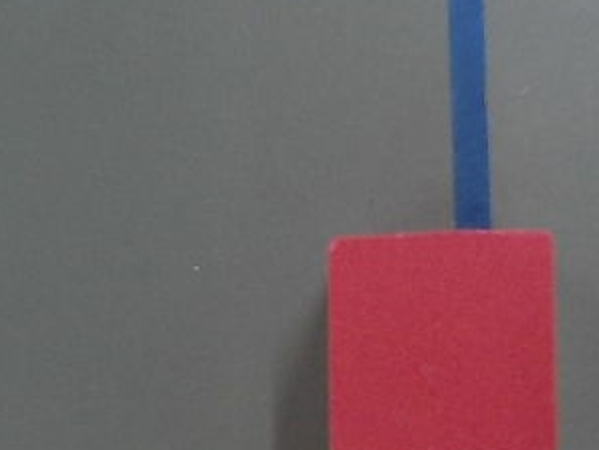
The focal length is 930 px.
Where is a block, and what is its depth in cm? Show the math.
Position in the image: (440, 313)
Edge pixels: (329, 346), (553, 346)
Span in the image = 553 - 329 = 224 px
Physical span ≈ 4.9 cm
Distance from the camera = focal length × physical span / span in the image = 930 × 4.9 / 224 = 20.3 cm
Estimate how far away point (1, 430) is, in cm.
25.4
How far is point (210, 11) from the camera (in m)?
0.263
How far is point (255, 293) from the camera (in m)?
0.256
